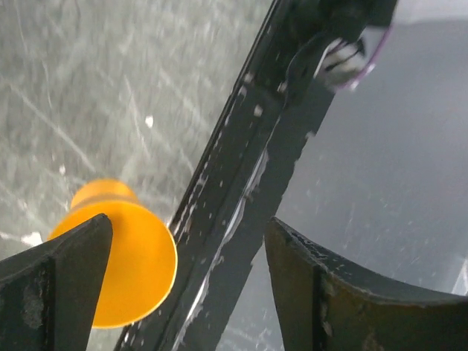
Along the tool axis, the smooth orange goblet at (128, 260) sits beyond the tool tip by 0.4 in.
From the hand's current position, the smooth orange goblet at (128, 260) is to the left.
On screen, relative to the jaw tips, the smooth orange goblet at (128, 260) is lower.
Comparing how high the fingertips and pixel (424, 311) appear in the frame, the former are higher.
